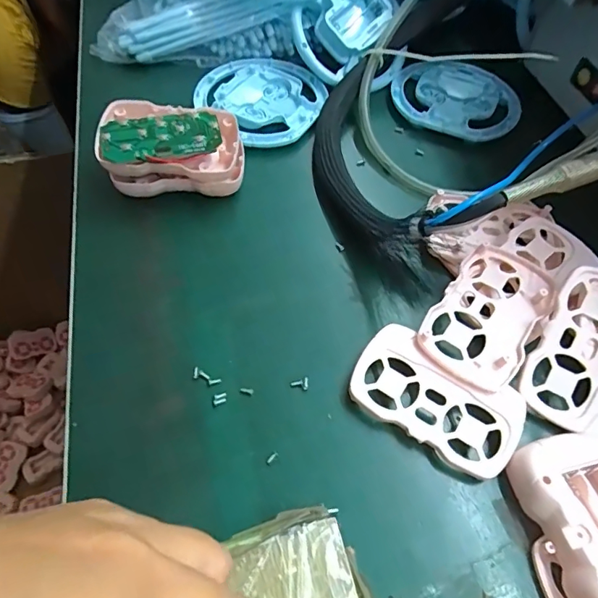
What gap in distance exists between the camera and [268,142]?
361 millimetres

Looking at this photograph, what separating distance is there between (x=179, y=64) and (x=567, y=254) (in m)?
0.351

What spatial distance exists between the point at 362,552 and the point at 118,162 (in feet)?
0.870

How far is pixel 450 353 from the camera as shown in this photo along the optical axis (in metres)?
0.259

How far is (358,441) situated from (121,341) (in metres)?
0.144

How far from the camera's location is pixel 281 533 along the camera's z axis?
0.653 ft

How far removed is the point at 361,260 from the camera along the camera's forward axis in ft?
0.975

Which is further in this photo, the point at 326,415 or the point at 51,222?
the point at 51,222

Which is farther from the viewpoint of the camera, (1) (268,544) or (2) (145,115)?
(2) (145,115)

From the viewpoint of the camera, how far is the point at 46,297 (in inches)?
37.02

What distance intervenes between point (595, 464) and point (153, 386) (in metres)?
0.227

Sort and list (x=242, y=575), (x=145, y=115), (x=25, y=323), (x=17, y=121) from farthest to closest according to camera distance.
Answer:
1. (x=25, y=323)
2. (x=17, y=121)
3. (x=145, y=115)
4. (x=242, y=575)

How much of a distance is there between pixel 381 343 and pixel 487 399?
0.205ft

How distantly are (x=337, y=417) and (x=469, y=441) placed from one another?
0.225 ft

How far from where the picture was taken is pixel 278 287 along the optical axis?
0.951ft

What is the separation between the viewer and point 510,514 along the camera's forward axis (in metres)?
0.229

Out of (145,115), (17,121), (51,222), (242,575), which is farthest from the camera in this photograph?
(17,121)

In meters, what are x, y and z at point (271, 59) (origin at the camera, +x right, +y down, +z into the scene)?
(-0.025, -0.216, 0.419)

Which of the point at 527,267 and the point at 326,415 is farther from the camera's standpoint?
the point at 527,267

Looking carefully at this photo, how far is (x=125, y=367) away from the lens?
258 mm

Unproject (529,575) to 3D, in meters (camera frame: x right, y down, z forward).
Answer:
(0.107, 0.128, 0.216)

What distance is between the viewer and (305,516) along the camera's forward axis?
0.204 meters

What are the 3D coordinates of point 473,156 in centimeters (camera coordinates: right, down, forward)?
(14.5, -11.8, 38.7)
